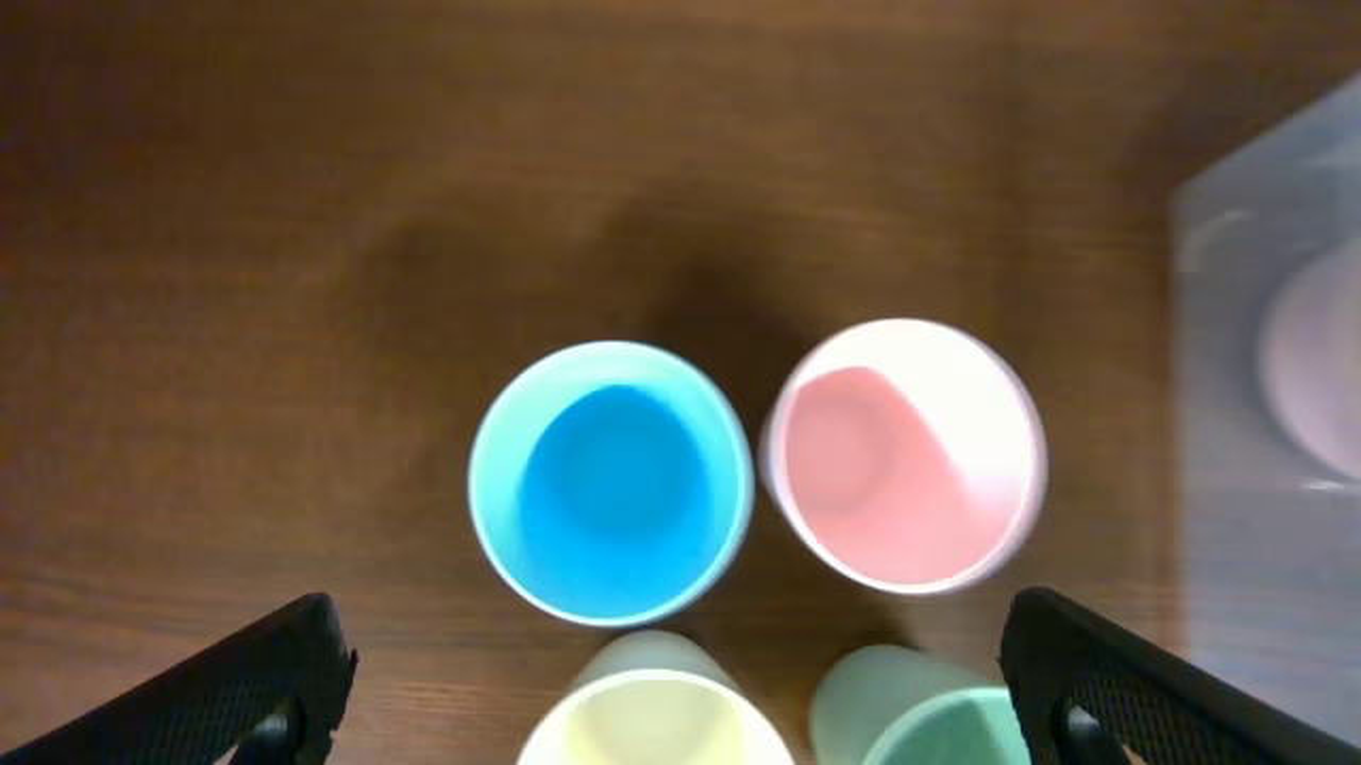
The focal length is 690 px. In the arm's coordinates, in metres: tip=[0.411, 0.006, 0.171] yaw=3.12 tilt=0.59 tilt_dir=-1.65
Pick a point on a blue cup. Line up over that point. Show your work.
Blue cup: pixel (611, 455)
Spot straight below the gripper: (663, 530)
Gap right in the picture ≈ -0.022 m
Gap up in the picture ≈ 0.030 m
Picture right, in the arm's axes = (cos(yaw), sin(yaw)) = (cos(3.12), sin(3.12)) = (-1.000, 0.022)
Picture up, in the arm's axes = (-sin(yaw), cos(yaw)) = (-0.022, -1.000)
Move = gap right * picture right + gap up * picture up = -0.022 * (-1.000, 0.022) + 0.030 * (-0.022, -1.000) = (0.021, -0.030) m
Goal = tip + move = (0.411, 0.006) + (0.021, -0.030) = (0.432, -0.024) m
Distance to move = sqrt(0.021^2 + (-0.030)^2) = 0.037 m
Lined up to begin with (within 0.02 m)? 0.037 >= 0.02, so no
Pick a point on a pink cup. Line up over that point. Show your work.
Pink cup: pixel (904, 470)
Spot straight below the gripper: (663, 530)
Gap right in the picture ≈ 0.095 m
Gap up in the picture ≈ 0.024 m
Picture right, in the arm's axes = (cos(yaw), sin(yaw)) = (cos(3.12), sin(3.12)) = (-1.000, 0.022)
Picture up, in the arm's axes = (-sin(yaw), cos(yaw)) = (-0.022, -1.000)
Move = gap right * picture right + gap up * picture up = 0.095 * (-1.000, 0.022) + 0.024 * (-0.022, -1.000) = (-0.096, -0.022) m
Goal = tip + move = (0.411, 0.006) + (-0.096, -0.022) = (0.315, -0.016) m
Distance to move = sqrt((-0.096)^2 + (-0.022)^2) = 0.098 m
Lined up to begin with (within 0.02 m)? 0.098 >= 0.02, so no
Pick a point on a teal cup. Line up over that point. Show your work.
Teal cup: pixel (904, 708)
Spot straight below the gripper: (663, 530)
Gap right in the picture ≈ 0.066 m
Gap up in the picture ≈ -0.043 m
Picture right, in the arm's axes = (cos(yaw), sin(yaw)) = (cos(3.12), sin(3.12)) = (-1.000, 0.022)
Picture up, in the arm's axes = (-sin(yaw), cos(yaw)) = (-0.022, -1.000)
Move = gap right * picture right + gap up * picture up = 0.066 * (-1.000, 0.022) + (-0.043) * (-0.022, -1.000) = (-0.065, 0.044) m
Goal = tip + move = (0.411, 0.006) + (-0.065, 0.044) = (0.346, 0.050) m
Distance to move = sqrt((-0.065)^2 + 0.044^2) = 0.078 m
Lined up to begin with (within 0.02 m)? 0.078 >= 0.02, so no
